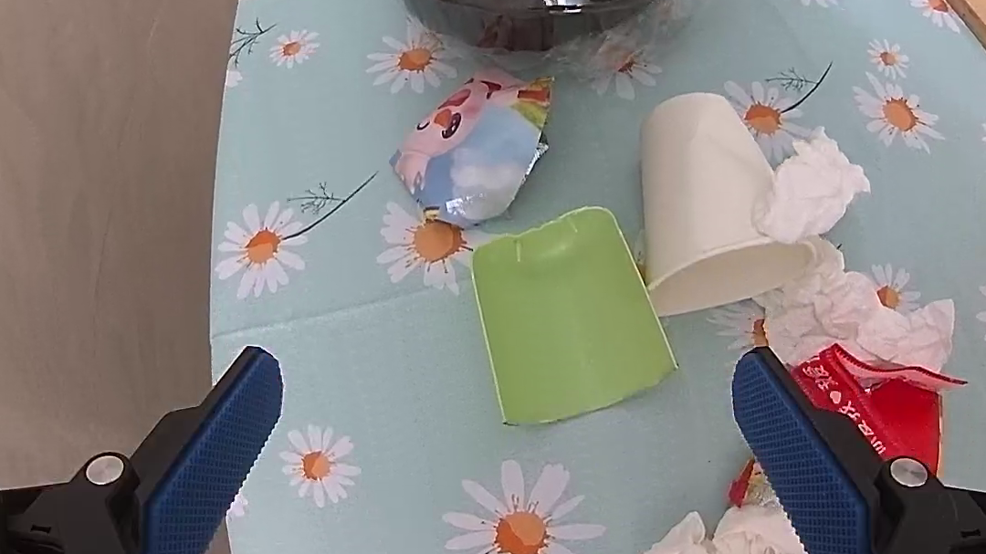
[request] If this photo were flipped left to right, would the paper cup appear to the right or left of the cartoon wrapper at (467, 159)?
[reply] Left
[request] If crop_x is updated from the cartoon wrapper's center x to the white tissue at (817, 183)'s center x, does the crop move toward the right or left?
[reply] Right
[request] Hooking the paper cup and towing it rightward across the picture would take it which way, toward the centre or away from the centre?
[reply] Away from the centre
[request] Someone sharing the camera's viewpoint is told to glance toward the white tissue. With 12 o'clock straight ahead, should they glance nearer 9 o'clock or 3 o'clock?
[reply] 3 o'clock
